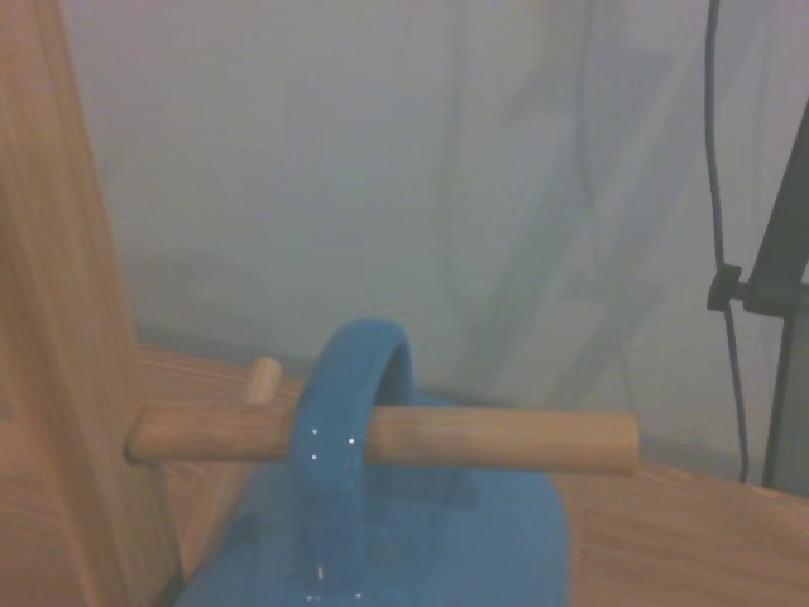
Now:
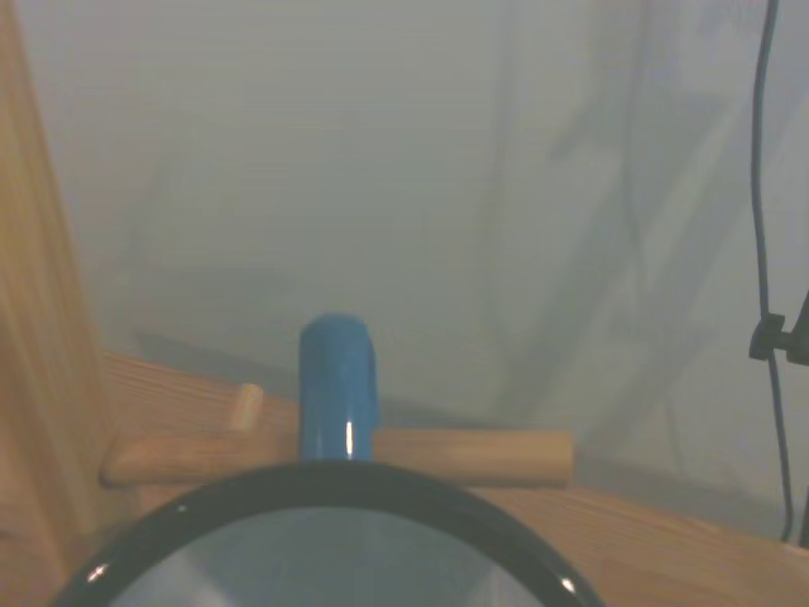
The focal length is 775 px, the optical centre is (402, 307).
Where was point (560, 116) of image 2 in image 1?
[514, 78]
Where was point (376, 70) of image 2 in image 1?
[325, 36]
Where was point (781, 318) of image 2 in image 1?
[738, 268]
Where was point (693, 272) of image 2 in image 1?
[648, 229]
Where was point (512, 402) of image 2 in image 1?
[475, 368]
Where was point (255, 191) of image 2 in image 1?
[206, 166]
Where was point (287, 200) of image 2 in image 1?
[239, 174]
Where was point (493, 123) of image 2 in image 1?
[447, 87]
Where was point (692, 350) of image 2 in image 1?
[648, 307]
